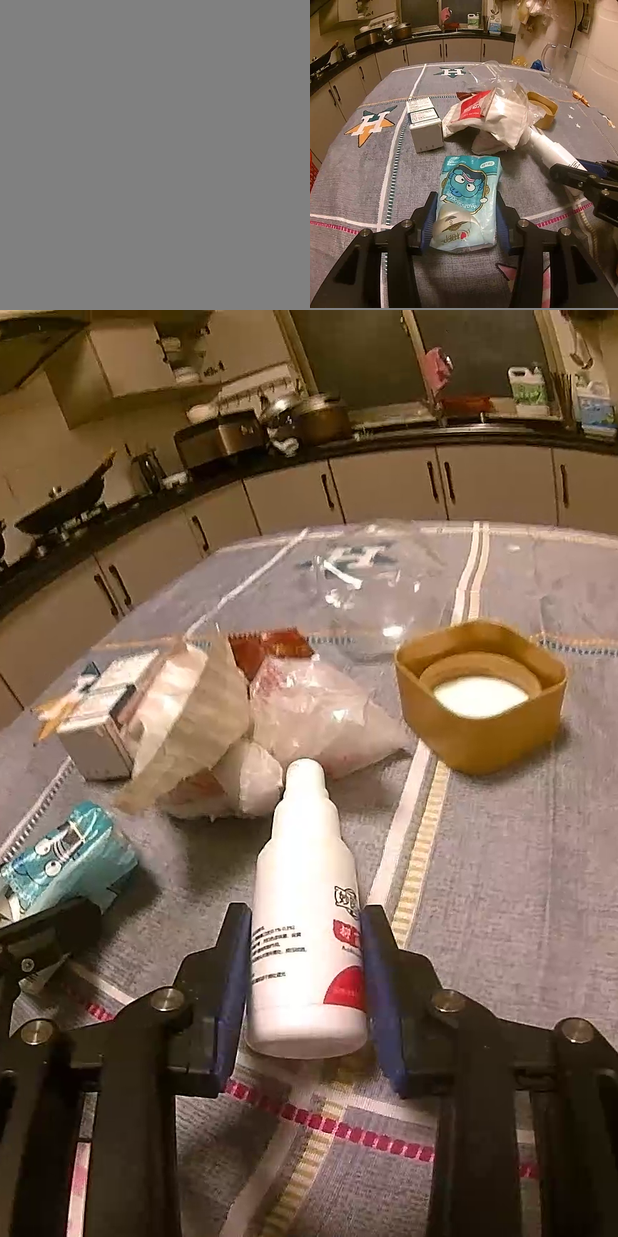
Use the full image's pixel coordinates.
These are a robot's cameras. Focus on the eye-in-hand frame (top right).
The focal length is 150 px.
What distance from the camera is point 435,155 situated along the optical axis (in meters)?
0.168

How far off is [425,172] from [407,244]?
9.4 centimetres

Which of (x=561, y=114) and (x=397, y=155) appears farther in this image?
(x=561, y=114)

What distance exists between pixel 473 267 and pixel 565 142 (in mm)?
218

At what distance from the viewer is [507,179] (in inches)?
5.95

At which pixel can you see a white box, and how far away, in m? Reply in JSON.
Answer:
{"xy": [425, 123], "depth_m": 0.150}

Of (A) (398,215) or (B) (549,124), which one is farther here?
(B) (549,124)

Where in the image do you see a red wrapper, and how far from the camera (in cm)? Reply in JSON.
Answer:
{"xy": [489, 118], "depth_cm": 13.5}

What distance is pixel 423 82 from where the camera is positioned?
32.2 centimetres

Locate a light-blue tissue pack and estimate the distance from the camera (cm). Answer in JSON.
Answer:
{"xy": [466, 203], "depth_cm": 10.3}

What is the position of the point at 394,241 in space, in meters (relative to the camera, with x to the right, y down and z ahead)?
(-0.037, 0.046, 0.060)

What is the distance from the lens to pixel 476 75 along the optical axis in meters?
0.357

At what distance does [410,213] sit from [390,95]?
0.275 meters

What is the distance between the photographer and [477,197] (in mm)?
106

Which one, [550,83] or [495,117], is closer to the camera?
[495,117]

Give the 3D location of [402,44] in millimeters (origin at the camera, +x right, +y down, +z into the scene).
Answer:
(-606, -1092, 1038)

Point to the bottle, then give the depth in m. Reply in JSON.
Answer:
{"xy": [549, 149], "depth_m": 0.140}

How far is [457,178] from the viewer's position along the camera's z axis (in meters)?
0.117

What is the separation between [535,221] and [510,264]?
4.9 centimetres

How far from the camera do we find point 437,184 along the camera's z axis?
144 mm

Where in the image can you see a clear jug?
(559, 63)

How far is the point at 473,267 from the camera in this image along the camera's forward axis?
0.092 metres
